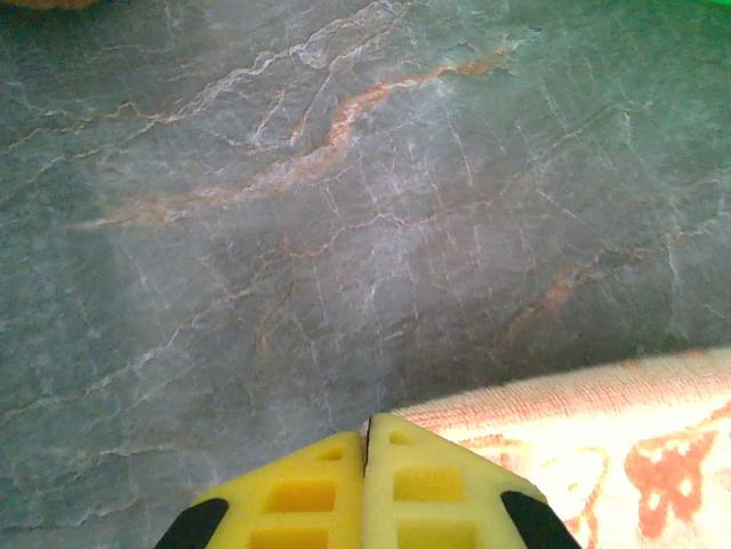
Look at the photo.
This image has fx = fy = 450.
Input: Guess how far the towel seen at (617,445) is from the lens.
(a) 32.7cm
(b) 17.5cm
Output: (b)
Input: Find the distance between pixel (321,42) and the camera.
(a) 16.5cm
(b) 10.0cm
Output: (a)
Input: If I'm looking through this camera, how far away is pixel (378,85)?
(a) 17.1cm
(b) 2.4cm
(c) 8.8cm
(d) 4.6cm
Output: (a)
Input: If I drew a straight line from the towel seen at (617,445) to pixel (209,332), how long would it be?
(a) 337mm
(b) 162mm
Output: (b)
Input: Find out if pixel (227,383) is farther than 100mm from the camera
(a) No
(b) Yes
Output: (b)
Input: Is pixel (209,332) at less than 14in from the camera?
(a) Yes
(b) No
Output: (a)
